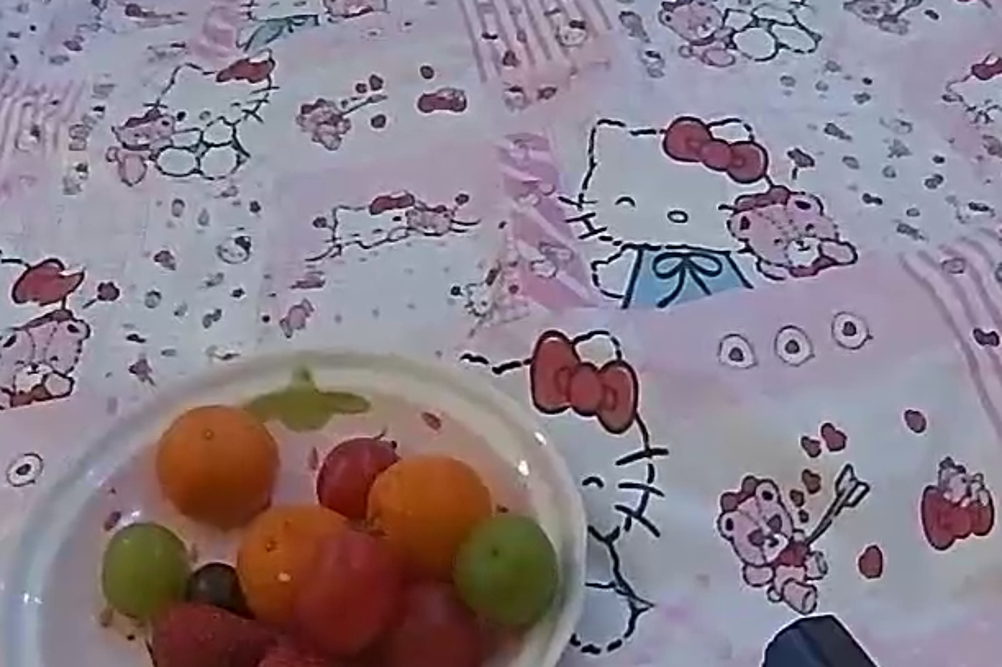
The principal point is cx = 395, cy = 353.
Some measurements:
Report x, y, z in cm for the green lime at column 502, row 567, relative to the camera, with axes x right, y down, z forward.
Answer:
(4.2, 6.4, 28.5)
